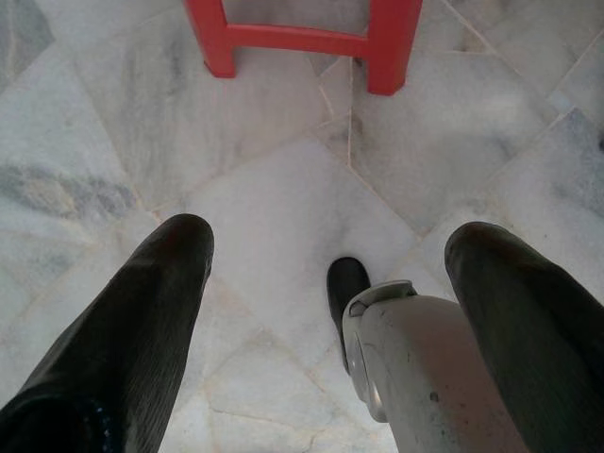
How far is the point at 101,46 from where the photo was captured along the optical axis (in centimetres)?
67.8

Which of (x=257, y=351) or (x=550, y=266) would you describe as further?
(x=257, y=351)

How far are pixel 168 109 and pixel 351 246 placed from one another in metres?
0.39

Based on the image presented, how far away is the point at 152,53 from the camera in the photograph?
67.0cm

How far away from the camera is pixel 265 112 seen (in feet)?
2.14

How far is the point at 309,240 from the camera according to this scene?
25.17 inches

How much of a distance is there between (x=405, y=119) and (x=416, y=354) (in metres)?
0.54

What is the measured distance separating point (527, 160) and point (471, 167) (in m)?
0.09

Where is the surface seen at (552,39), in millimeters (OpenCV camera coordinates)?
(417, -315, 641)

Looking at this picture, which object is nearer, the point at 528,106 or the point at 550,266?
the point at 550,266

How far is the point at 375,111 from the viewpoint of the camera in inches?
25.34

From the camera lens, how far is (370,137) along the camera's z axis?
2.106 feet

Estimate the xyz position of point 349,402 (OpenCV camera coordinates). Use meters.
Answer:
(0.074, 0.288, 0.626)

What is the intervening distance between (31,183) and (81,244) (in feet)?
0.47

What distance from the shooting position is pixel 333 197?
2.099 ft

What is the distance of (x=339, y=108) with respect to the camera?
2.120 feet

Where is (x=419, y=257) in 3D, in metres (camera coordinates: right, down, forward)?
(0.188, 0.051, 0.629)

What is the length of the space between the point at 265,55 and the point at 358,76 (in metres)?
0.16

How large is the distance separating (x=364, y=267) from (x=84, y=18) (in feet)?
2.17

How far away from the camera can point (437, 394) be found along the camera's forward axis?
13.0 centimetres
